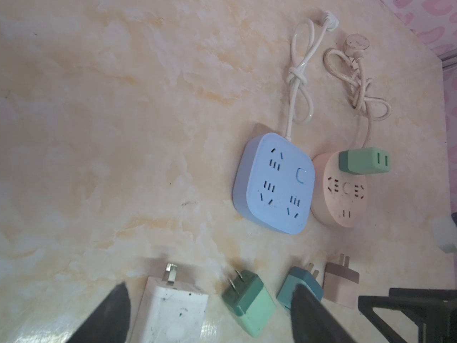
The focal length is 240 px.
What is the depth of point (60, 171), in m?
0.20
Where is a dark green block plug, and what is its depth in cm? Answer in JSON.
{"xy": [363, 161], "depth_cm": 30.5}
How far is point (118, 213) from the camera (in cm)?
21.9
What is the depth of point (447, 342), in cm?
19.9
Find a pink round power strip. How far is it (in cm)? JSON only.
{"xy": [340, 192], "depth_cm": 32.9}
